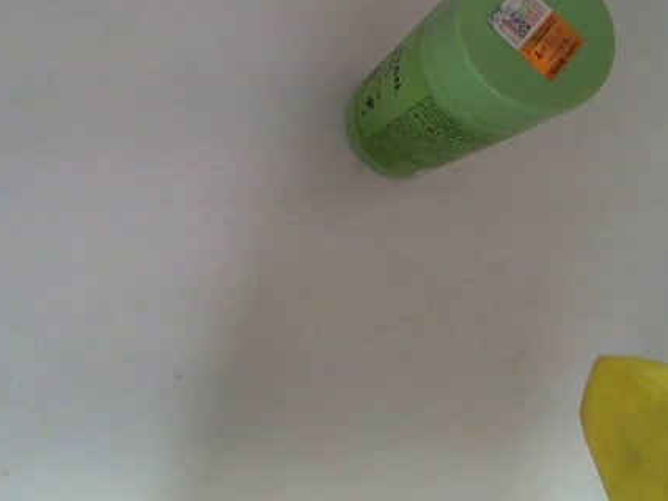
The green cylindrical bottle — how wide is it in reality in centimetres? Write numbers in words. four centimetres
